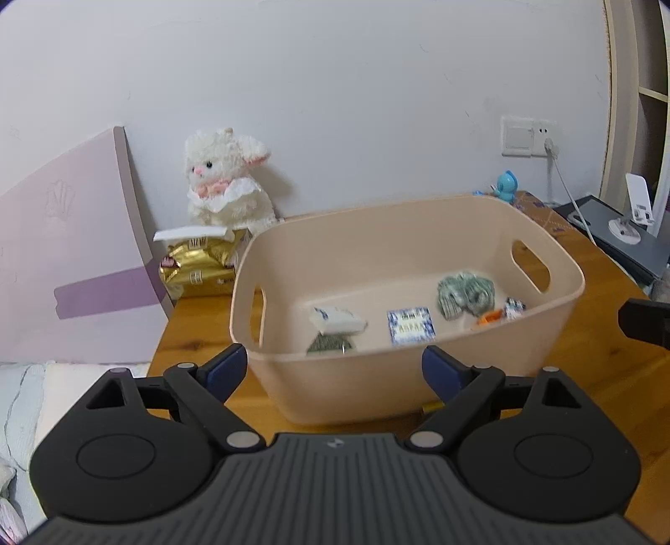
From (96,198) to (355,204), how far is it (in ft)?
1.783

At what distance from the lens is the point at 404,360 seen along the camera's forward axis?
7.39 inches

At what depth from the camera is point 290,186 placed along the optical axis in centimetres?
59.8

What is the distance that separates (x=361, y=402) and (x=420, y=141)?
0.516m

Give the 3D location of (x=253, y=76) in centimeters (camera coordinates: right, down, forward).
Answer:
(-14.8, -35.0, 46.7)

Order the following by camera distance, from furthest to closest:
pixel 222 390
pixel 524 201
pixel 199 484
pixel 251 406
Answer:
pixel 524 201 → pixel 251 406 → pixel 222 390 → pixel 199 484

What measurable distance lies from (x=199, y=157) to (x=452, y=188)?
1.652 ft

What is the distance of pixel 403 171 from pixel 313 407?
0.507m

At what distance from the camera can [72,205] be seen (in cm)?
47.8

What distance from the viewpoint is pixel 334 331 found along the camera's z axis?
325mm

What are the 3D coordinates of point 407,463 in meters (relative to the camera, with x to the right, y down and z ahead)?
(0.014, 0.038, 0.052)

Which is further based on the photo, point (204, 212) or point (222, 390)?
point (204, 212)

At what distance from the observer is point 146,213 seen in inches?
23.08

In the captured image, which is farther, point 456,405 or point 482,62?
point 482,62

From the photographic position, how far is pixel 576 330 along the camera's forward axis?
0.955 feet

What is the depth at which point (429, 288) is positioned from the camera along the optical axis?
1.267 feet

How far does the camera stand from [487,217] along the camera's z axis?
34.5 centimetres

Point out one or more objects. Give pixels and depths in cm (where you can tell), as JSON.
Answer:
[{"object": "fluffy plush toy", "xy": [226, 184], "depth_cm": 47.3}, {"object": "smooth matt plastic bin", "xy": [401, 390], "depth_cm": 21.3}, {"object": "varnished wooden table", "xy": [606, 369]}]
